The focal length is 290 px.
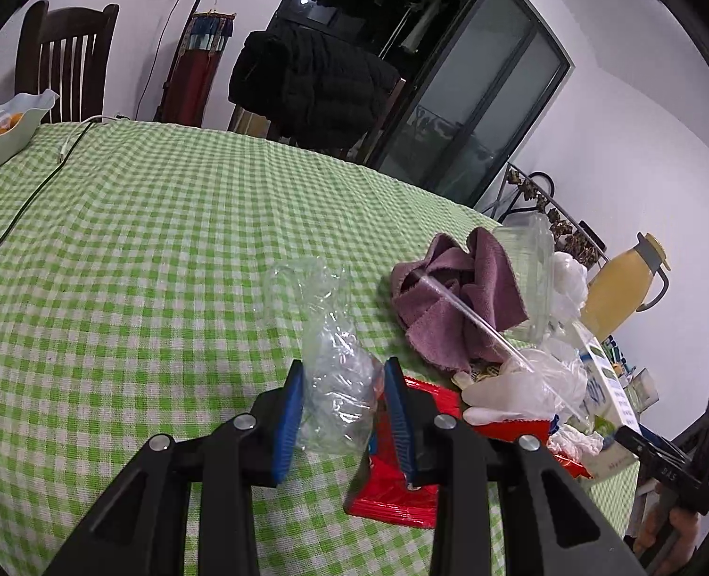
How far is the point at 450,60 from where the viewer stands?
151.3cm

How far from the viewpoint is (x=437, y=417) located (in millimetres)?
80

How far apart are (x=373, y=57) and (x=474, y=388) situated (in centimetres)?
98.7

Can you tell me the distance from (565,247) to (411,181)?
140.8 centimetres

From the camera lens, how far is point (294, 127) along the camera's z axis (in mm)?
742

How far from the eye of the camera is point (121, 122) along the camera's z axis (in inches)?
10.24

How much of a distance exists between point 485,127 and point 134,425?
2741 mm

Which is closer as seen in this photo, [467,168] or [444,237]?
[444,237]

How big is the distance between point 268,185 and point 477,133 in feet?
8.096

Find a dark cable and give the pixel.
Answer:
(26, 204)

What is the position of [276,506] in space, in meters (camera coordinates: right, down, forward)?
(-0.035, 0.102, 0.103)

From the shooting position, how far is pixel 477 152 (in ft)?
7.442

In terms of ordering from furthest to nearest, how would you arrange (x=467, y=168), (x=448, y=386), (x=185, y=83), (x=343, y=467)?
(x=467, y=168) → (x=185, y=83) → (x=448, y=386) → (x=343, y=467)

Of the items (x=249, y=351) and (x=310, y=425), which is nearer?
(x=310, y=425)

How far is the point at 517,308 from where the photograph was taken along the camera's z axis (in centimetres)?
22.4

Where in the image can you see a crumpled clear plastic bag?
[332, 350]

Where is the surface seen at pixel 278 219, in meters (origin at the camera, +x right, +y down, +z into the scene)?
(-0.070, -0.064, 0.260)

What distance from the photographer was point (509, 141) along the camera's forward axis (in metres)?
2.225

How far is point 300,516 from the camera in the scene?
0.104 m

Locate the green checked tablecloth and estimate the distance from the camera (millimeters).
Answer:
[158, 261], 163 millimeters

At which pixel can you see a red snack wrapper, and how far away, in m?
(393, 487), 0.128 m

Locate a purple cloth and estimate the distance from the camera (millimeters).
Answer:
[494, 280], 231 millimeters

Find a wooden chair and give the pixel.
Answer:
(63, 58)
